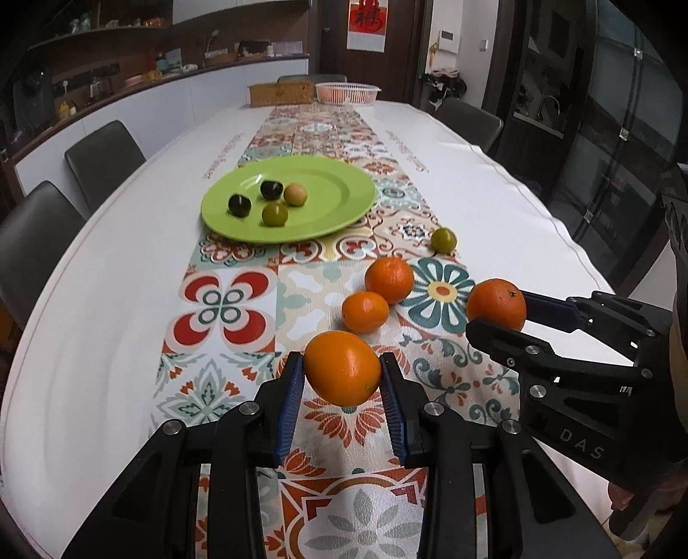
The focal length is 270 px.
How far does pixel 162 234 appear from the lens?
276 mm

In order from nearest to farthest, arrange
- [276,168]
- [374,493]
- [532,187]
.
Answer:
[374,493] < [276,168] < [532,187]

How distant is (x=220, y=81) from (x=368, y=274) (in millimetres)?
2074

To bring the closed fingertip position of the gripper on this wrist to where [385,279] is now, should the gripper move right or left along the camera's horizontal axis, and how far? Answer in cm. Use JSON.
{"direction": "right", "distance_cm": 3.4}

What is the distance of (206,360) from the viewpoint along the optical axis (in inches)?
7.01

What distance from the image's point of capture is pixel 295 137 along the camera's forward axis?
508 mm

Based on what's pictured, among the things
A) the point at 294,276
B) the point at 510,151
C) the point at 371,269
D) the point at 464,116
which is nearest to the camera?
the point at 371,269

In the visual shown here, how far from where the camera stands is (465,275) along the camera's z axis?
24.9 cm

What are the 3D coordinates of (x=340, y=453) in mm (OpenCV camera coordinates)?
(0, 100, 143)

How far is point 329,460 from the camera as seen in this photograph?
139 millimetres

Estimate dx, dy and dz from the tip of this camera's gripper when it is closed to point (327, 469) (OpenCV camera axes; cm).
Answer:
(-0.8, 7.4, 0.5)

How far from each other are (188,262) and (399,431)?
10.23 inches

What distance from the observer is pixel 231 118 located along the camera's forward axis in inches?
27.82

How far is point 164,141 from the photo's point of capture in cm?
112.4

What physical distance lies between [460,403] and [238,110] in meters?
1.123

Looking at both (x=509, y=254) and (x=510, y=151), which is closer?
(x=509, y=254)

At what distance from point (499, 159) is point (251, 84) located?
6.440 ft

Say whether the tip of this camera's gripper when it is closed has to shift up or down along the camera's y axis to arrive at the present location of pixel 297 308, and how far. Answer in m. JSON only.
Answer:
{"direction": "up", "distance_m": 0.022}

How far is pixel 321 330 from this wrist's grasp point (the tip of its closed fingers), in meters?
0.073

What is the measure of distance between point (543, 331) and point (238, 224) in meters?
0.340

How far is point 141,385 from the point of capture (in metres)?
0.156

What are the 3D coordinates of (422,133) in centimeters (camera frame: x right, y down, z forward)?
(22.3, -43.7, 60.8)

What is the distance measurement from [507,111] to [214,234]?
211.2 centimetres

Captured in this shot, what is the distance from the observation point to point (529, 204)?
392mm

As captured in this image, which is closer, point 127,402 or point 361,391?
point 361,391

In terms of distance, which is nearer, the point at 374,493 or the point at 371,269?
the point at 374,493

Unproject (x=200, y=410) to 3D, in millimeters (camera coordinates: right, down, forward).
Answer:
(-98, 82, 152)
